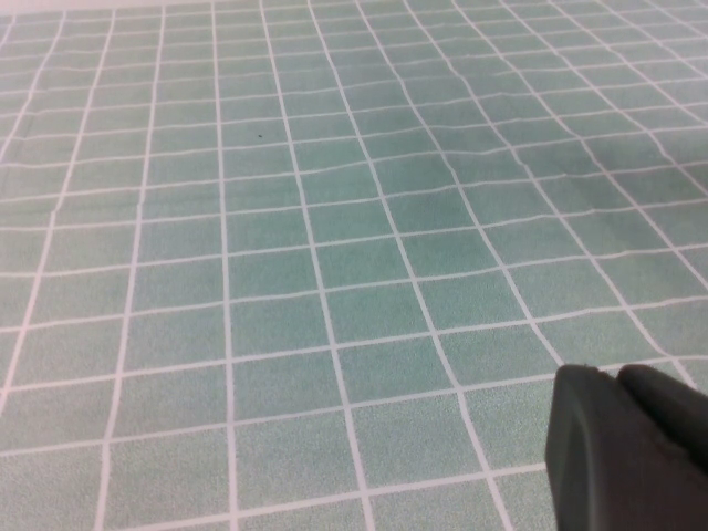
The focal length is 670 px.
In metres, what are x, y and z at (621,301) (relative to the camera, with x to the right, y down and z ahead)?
(0.132, 0.010, 0.329)

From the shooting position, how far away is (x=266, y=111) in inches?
19.54

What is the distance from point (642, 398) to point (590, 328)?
0.228 m

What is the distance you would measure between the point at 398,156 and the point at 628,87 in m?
0.206

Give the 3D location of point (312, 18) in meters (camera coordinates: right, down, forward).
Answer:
(-0.037, -0.252, 0.647)

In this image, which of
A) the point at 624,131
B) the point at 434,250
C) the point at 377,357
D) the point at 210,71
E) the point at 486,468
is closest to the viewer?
the point at 486,468

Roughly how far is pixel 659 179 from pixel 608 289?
11.9 cm

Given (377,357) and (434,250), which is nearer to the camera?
(377,357)

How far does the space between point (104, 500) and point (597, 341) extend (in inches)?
8.61

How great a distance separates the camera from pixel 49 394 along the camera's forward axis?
289 mm

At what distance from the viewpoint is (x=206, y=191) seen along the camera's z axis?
16.25 inches

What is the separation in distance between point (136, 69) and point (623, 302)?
1.403 ft

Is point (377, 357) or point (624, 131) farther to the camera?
point (624, 131)

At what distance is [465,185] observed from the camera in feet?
1.355

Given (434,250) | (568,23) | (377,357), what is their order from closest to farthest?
(377,357) < (434,250) < (568,23)

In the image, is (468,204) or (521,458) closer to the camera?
(521,458)

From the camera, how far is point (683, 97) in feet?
1.648

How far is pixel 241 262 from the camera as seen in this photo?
358 mm

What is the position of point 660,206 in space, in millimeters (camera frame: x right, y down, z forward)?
(180, -43, 393)

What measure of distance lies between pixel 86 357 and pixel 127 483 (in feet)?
0.245

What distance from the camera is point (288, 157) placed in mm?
444

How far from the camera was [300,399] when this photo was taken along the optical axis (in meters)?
0.285

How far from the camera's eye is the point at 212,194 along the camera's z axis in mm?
410
